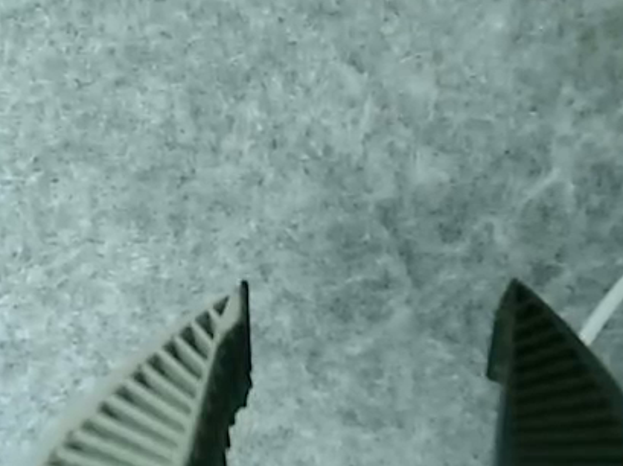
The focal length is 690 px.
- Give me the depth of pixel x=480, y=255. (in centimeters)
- 14.9 cm
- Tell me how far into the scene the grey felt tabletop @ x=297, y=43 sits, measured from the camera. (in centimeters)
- 15.2 cm
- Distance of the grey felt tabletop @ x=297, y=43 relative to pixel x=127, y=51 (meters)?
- 0.039 m
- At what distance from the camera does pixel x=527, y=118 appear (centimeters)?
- 14.7 cm
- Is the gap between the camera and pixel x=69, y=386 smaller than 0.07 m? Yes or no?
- no
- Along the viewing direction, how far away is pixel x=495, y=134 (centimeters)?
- 14.8 cm
